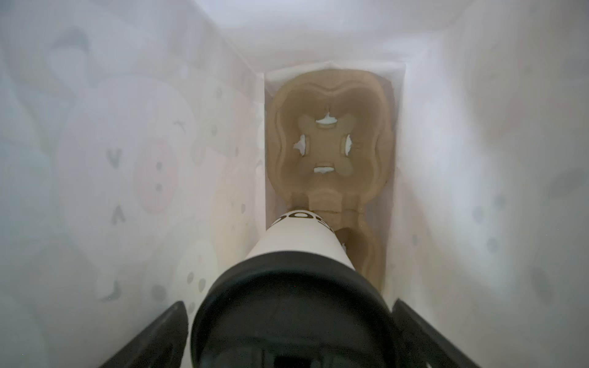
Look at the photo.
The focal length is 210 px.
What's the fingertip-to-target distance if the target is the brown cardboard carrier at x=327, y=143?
approximately 14.8 centimeters
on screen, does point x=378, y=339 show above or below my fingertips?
below
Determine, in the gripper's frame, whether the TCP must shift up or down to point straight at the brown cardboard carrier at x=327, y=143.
up
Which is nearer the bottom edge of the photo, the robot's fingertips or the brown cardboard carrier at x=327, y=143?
the robot's fingertips
